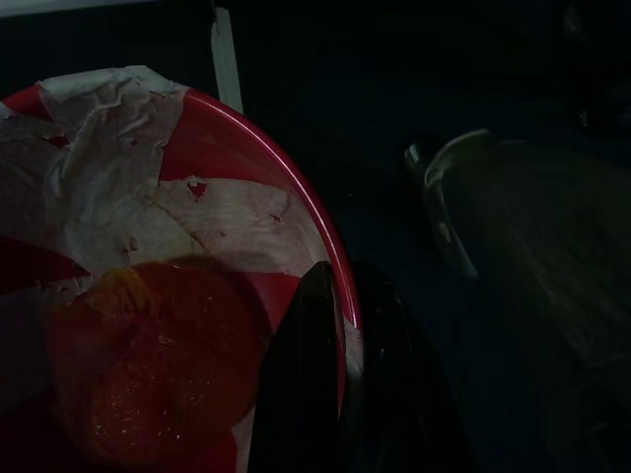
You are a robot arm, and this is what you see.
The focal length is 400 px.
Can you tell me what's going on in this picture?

A dark gripper reaches over the rim of a red container patched with torn whitish material, with a shiny orange-red item inside and a dull, pale object off to the right in the dark.

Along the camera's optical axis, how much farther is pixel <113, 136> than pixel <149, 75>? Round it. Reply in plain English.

Seen from the camera, pixel <113, 136> lies further off than pixel <149, 75> by about 0.02 m.

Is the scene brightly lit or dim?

Very dim

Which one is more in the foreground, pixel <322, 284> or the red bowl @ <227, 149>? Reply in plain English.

From the camera's viewpoint, the closer of pixel <322, 284> and the red bowl @ <227, 149> is pixel <322, 284>.

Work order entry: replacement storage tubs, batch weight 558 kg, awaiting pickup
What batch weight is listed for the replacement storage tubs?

558 kg

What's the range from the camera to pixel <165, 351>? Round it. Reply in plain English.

Pixel <165, 351> sits 0.12 m from the camera.

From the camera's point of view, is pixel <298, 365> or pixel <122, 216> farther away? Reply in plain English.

Of pixel <122, 216> and pixel <298, 365>, the one sitting further away is pixel <122, 216>.

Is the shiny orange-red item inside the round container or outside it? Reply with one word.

Inside

